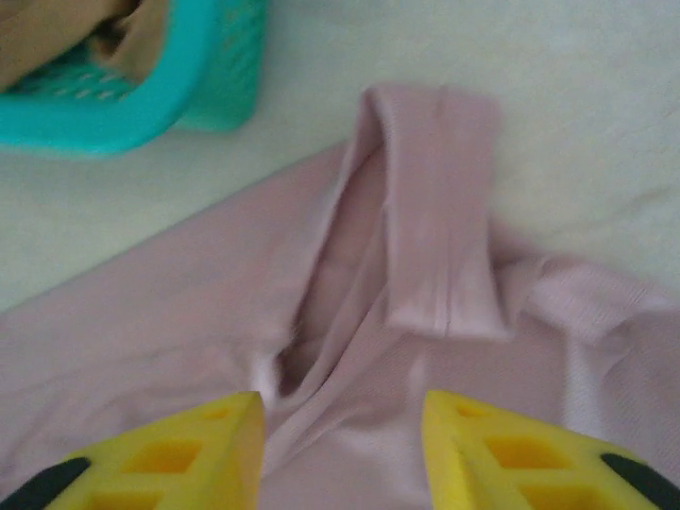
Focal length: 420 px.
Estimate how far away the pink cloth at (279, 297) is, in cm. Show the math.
Real size ≈ 32.2 cm
Edges: (40, 297), (666, 297)
Size in pixels = 666 - 40 = 626 px
Depth = focal length · real size / size in pixels = 420 · 32.2 / 626 = 21.6 cm
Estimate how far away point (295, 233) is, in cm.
21.0
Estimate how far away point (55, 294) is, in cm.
24.4
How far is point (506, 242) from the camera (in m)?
0.187
